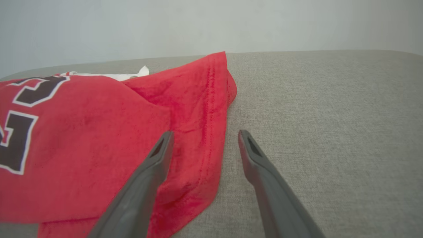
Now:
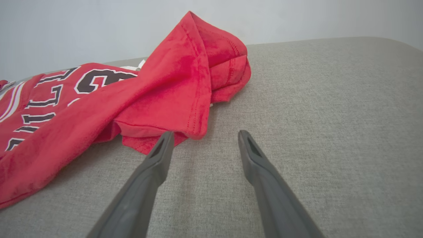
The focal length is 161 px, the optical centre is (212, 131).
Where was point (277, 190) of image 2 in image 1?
on the gripper
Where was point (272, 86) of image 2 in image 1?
[308, 115]
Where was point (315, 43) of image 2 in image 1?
[344, 56]
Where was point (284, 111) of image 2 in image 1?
[331, 155]
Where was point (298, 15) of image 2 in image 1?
[317, 19]
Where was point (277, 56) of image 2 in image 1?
[305, 70]
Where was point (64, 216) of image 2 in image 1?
out of view
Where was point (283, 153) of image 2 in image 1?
[341, 224]
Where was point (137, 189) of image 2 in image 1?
on the gripper
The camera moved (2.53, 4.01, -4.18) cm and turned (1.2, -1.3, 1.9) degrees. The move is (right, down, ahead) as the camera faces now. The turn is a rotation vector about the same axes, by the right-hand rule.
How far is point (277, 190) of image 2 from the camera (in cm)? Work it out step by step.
Same point in image 1: it moves with the camera, so can't triangulate
Depth ≈ 6.8 cm
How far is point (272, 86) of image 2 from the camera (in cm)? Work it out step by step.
Same point in image 1: (308, 115)
Lens distortion: small
Corrected for the turn = (308, 115) rotated by (-1.2, 1.3, -1.9) degrees = (312, 115)
Disparity in x = 312 - 272 = 40 px
Pixels from centre = 312 - 212 = 100 px
Depth = (focal length × move right - pixels from centre × move ahead) / disparity = (161 × 2.53 - 100 × (-4.18)) / 40 = (407.33 - (-418)) / 40 = 825.33 / 40 = 20.6 cm
